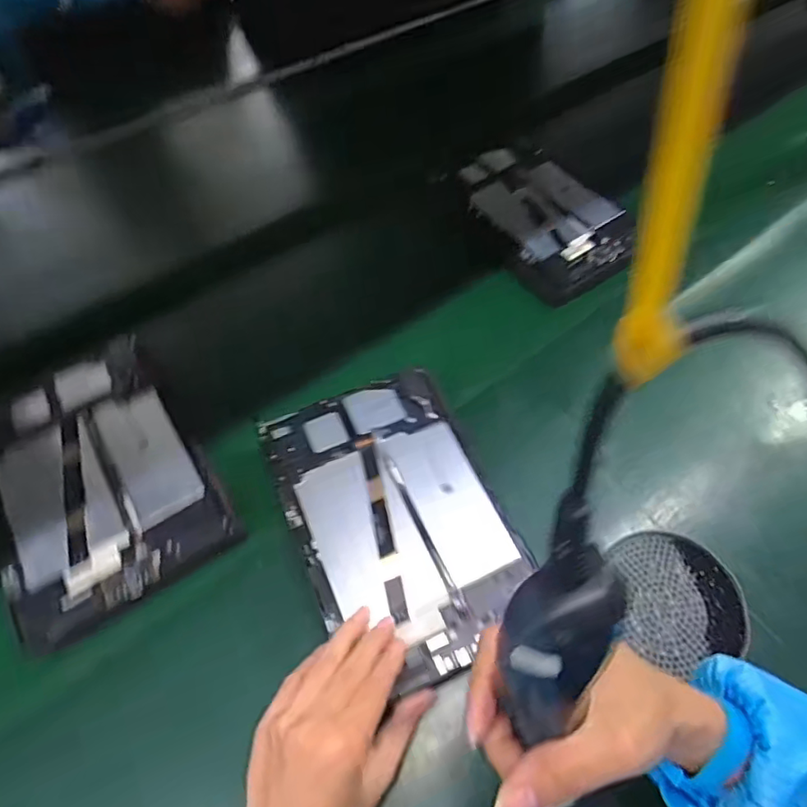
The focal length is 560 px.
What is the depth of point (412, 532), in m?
0.428
